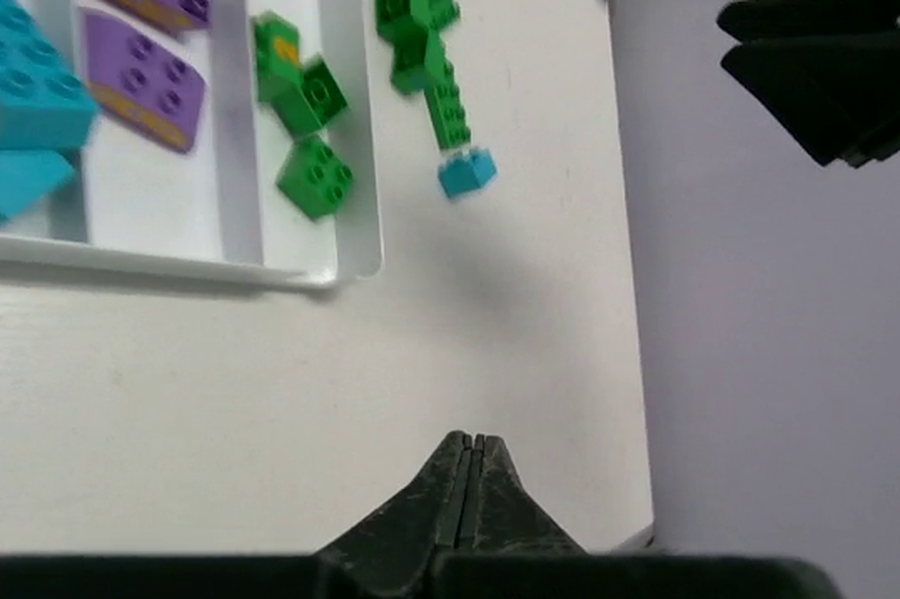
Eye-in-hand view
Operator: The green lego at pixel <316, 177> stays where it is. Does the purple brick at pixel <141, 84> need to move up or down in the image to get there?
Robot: down
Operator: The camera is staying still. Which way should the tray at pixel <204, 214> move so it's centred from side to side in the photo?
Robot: right
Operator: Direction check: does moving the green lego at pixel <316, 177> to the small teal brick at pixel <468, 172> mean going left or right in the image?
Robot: right
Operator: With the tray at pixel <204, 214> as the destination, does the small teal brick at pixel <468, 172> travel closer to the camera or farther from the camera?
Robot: closer
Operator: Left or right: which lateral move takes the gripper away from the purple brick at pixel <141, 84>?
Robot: right
